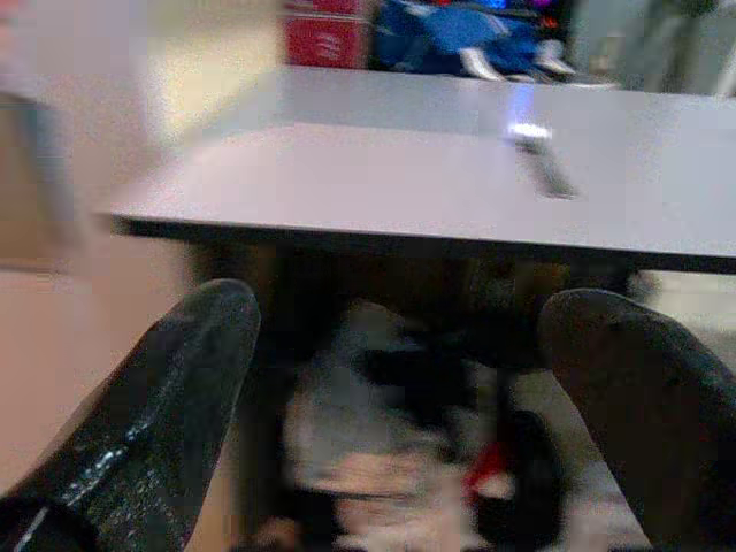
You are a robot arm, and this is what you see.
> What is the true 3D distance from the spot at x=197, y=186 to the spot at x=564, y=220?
Straight line: 27.0 cm.
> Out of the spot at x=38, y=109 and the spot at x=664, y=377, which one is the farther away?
The spot at x=38, y=109, I'd say.
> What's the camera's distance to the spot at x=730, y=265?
Approximately 29.6 cm.
